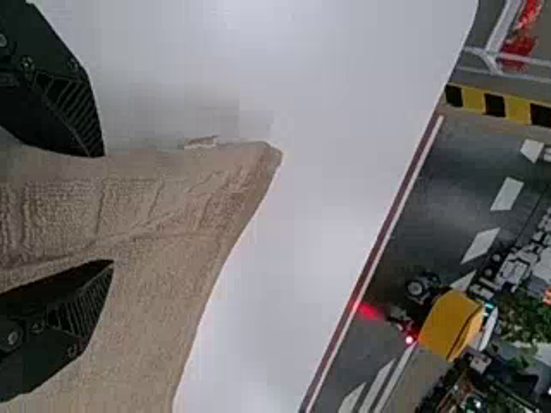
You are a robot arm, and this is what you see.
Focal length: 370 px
Seen from the camera, the towel seen at x=166, y=214 lies at a depth of 9.2 inches.
Seen from the camera, of pixel x=26, y=183 and pixel x=408, y=246 the further one is pixel x=408, y=246.
The estimated depth of pixel x=513, y=49 from the camera is 64.3 inches.
distance from pixel x=266, y=171 to the towel seen at x=166, y=214 is roughly 3.2 inches
